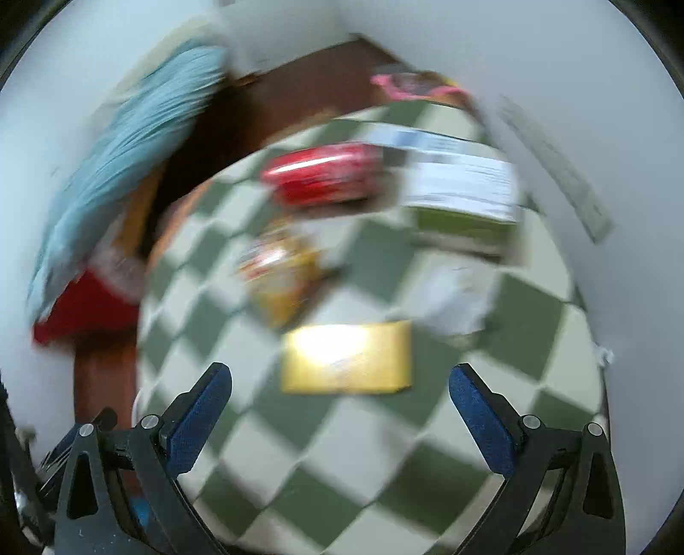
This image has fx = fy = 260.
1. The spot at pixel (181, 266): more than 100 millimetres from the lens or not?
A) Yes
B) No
A
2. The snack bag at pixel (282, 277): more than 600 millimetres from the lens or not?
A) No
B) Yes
A
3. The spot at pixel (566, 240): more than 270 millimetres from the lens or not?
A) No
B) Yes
B
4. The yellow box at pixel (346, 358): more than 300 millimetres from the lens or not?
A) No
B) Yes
A
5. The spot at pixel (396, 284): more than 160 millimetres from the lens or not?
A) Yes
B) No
A
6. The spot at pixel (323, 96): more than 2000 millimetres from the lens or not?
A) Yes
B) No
B
